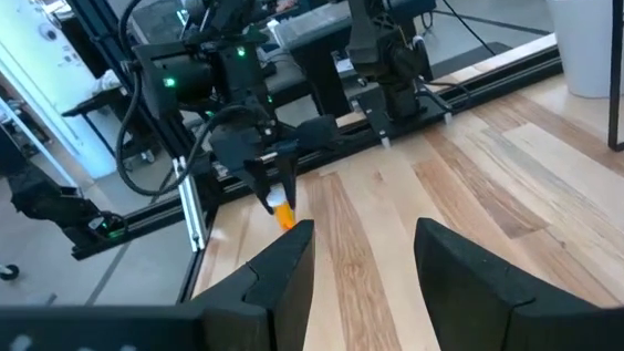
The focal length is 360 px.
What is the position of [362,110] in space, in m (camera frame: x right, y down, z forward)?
(0.097, -0.125, 0.680)

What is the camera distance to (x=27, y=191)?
1.887 feet

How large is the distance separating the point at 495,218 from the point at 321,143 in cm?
20.4

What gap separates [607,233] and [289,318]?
0.348m

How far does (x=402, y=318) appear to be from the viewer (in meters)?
0.312

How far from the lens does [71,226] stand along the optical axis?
24.60 inches

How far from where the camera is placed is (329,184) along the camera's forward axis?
55.3 centimetres

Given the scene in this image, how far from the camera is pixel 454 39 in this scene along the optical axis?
339.2cm

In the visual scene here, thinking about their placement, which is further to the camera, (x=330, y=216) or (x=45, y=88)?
(x=45, y=88)

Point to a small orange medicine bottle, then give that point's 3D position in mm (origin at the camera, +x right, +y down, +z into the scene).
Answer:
(286,212), at (-32, 47, 460)

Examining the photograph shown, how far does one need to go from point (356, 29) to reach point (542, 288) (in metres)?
0.516

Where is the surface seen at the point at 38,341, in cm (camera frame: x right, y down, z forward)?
(-2.7, 1.6, 3.7)

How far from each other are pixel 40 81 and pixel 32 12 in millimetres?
636

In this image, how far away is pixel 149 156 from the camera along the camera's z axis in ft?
13.364

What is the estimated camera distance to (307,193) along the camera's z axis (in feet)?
1.827

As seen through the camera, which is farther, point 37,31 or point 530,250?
point 37,31

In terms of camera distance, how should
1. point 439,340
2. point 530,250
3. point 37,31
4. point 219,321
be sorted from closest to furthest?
1. point 219,321
2. point 439,340
3. point 530,250
4. point 37,31

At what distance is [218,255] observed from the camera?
1.667 ft
